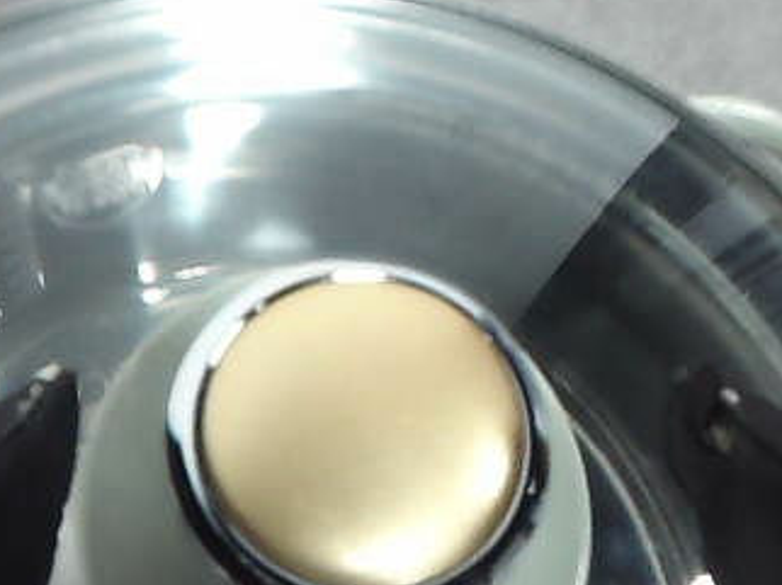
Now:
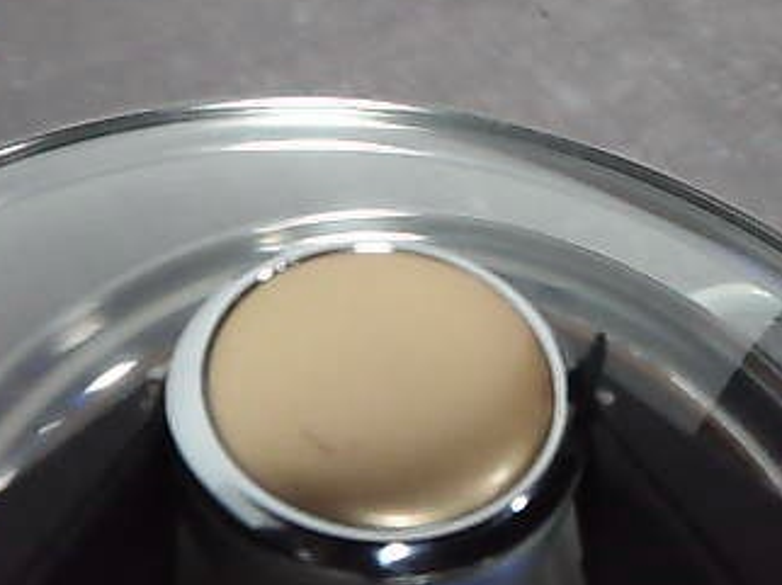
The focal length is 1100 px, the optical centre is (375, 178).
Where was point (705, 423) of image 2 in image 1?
moved
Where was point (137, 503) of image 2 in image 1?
on the gripper
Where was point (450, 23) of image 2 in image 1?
out of view
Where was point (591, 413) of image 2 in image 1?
on the gripper
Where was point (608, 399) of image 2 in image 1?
on the gripper
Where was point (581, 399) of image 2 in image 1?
on the gripper
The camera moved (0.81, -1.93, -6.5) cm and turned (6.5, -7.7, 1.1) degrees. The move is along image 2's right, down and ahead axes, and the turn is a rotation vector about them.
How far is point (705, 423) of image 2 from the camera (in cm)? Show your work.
Match in image 1: it moved, so can't triangulate
Depth ≈ 16.6 cm
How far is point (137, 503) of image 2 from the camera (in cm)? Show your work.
Match in image 1: it moves with the camera, so can't triangulate
Depth ≈ 10.4 cm
